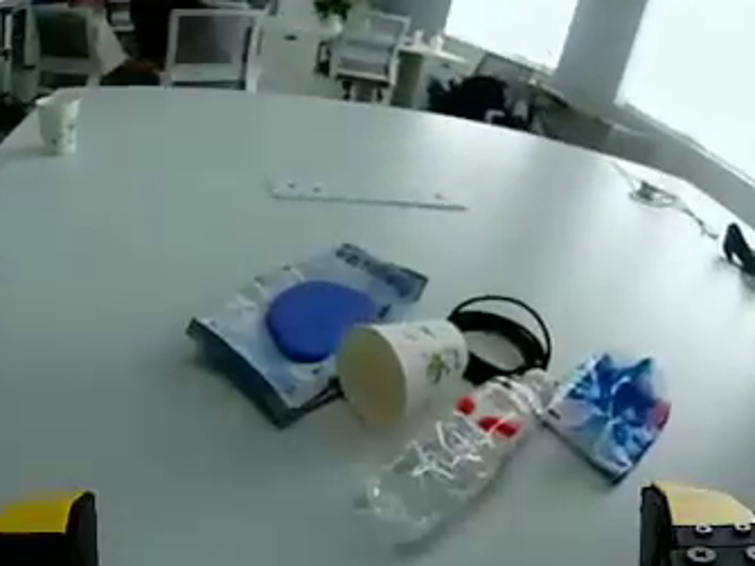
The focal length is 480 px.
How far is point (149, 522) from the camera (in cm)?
23.6
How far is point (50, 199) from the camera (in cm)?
49.6
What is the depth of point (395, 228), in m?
0.602
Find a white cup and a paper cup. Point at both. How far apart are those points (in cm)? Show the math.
White cup: at (55, 109), depth ≈ 55.6 cm
Paper cup: at (402, 364), depth ≈ 30.2 cm
Difference in the image plane ≈ 56.0 cm
Depth difference = 55.6 − 30.2 = 25.4 cm
Distance = √(difference in the image plane² + depth difference²) = √(56.0² + 25.4²) = 61.5 cm
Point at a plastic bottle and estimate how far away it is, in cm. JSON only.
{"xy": [456, 458], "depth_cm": 26.2}
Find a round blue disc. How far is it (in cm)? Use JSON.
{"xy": [312, 314], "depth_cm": 40.4}
